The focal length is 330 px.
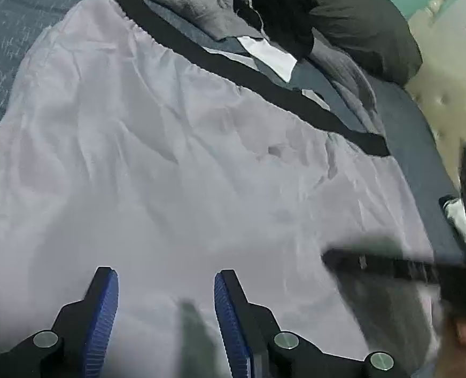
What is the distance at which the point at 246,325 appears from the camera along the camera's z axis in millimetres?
87

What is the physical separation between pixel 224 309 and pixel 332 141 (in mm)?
275

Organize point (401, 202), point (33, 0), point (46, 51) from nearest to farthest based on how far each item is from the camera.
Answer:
point (46, 51), point (33, 0), point (401, 202)

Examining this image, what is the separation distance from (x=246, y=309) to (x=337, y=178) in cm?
24.0

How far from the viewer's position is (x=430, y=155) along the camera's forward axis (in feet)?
3.071

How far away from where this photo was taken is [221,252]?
0.569ft

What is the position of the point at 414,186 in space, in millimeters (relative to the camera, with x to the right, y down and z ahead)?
(395, -6, 638)

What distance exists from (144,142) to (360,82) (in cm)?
58.3

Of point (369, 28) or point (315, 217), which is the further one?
point (369, 28)

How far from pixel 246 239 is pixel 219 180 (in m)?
0.038

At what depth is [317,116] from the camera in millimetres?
346

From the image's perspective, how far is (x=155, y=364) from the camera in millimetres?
118

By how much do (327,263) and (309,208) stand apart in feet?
0.150

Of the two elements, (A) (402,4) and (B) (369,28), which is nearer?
(B) (369,28)

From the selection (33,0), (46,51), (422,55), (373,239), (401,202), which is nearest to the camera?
(46,51)

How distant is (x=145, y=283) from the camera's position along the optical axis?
13.3 centimetres

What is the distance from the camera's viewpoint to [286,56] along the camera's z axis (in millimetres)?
514

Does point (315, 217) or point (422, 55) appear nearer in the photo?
point (315, 217)

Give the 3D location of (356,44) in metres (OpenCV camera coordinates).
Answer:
(0.413, -0.450, 0.939)

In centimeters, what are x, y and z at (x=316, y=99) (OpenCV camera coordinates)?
(10.5, -10.9, 38.9)

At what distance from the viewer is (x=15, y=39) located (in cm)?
18.2

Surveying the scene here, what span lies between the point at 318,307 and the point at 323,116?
0.217 m

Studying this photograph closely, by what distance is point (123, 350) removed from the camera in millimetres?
113
